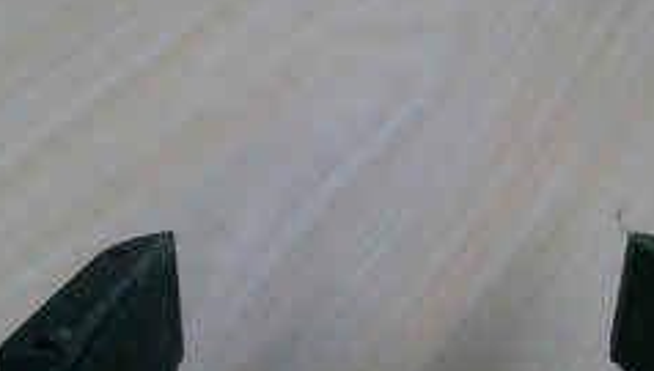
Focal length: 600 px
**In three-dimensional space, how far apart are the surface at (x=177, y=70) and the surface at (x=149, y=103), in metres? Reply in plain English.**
The Euclidean distance from the surface at (x=177, y=70) to the surface at (x=149, y=103) measures 0.012 m.

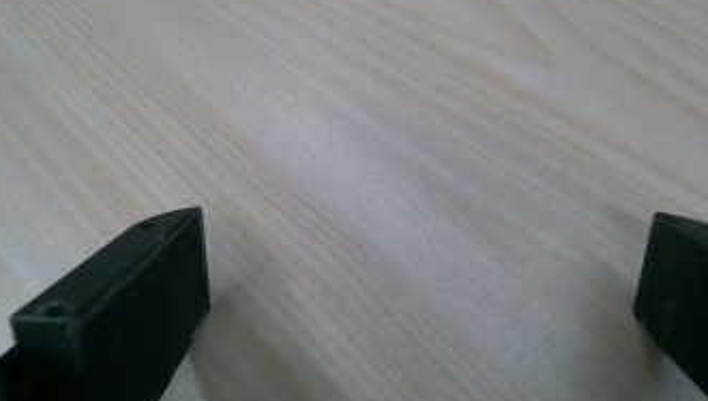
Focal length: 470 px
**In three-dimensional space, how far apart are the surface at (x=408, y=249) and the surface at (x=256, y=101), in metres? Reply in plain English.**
The Euclidean distance from the surface at (x=408, y=249) to the surface at (x=256, y=101) measures 0.057 m.

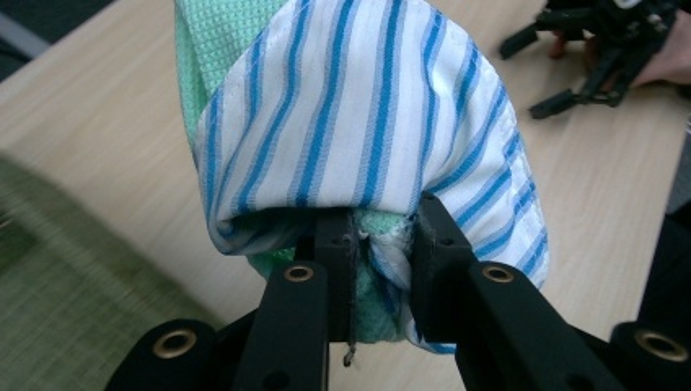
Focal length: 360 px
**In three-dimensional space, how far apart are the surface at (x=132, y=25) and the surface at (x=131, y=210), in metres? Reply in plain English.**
The Euclidean distance from the surface at (x=132, y=25) to the surface at (x=131, y=210) measures 0.219 m.

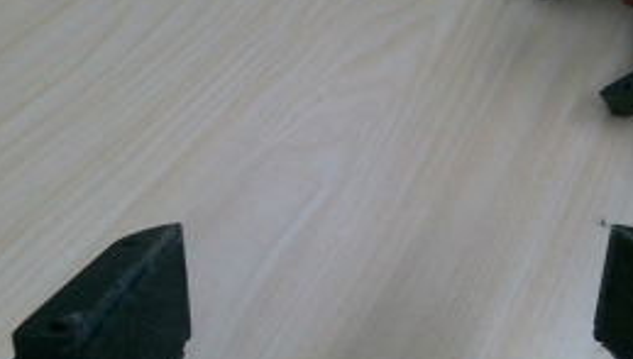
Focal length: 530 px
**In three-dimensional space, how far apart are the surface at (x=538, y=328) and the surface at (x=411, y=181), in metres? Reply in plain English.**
The Euclidean distance from the surface at (x=538, y=328) to the surface at (x=411, y=181) measures 0.079 m.

